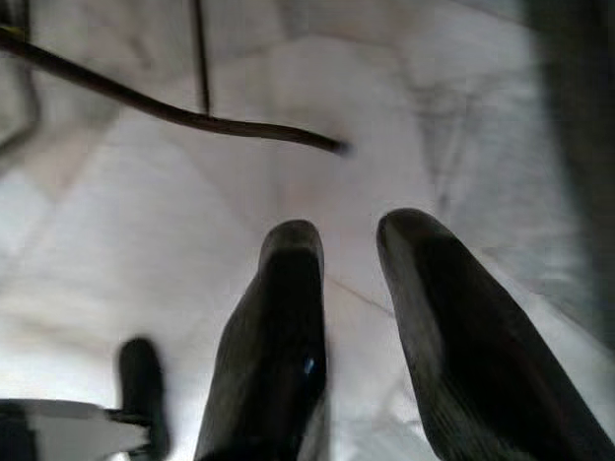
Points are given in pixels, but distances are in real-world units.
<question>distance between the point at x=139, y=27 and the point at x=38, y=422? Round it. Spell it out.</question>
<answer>seventy-four centimetres</answer>
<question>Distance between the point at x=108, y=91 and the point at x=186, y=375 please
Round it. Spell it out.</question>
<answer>forty-three centimetres</answer>
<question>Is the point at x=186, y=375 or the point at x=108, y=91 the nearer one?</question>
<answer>the point at x=108, y=91</answer>
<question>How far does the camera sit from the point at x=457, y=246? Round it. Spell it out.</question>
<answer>eight centimetres</answer>
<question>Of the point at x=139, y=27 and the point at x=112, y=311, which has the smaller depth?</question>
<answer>the point at x=112, y=311</answer>
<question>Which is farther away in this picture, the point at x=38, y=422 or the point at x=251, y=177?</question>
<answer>the point at x=251, y=177</answer>
